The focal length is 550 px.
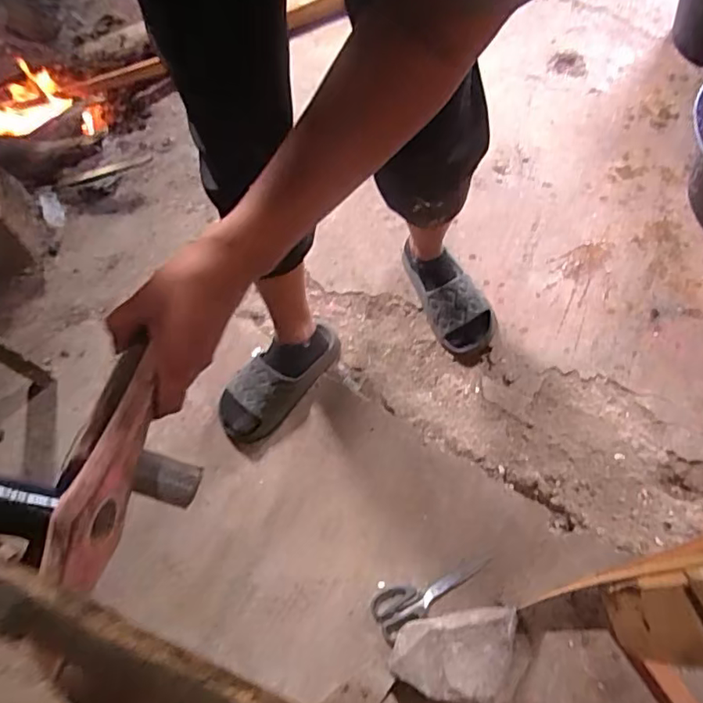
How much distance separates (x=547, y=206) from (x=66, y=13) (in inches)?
50.89

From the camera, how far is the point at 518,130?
1189 mm

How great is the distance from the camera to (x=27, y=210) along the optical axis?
47.49 inches

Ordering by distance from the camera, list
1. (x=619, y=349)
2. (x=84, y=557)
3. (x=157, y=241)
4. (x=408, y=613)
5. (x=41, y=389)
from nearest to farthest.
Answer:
(x=84, y=557)
(x=408, y=613)
(x=619, y=349)
(x=41, y=389)
(x=157, y=241)

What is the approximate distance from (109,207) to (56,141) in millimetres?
146

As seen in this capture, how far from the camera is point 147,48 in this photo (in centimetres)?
136.6

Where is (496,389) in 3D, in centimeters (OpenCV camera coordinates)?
(26.2, 7.1, 94.9)

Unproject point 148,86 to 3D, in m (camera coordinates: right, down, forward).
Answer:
(-0.457, -0.605, 1.366)

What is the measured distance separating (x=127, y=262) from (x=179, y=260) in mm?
844

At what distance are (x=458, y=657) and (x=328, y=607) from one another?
0.762 ft

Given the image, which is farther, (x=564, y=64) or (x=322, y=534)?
(x=564, y=64)

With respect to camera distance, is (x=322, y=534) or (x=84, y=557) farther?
(x=322, y=534)

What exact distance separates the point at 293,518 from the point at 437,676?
334mm

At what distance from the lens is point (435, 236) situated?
94.2 cm

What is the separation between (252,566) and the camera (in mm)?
859

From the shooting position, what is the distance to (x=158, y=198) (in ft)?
4.105

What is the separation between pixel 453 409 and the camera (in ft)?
3.120

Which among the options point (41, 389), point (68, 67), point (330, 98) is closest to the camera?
point (330, 98)

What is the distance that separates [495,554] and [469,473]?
0.138 m

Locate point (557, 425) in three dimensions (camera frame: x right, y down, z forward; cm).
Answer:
(35.9, 13.1, 90.9)

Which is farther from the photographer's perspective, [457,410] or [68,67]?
[68,67]

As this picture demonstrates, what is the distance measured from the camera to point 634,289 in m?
0.990

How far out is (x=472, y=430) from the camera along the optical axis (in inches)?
36.43
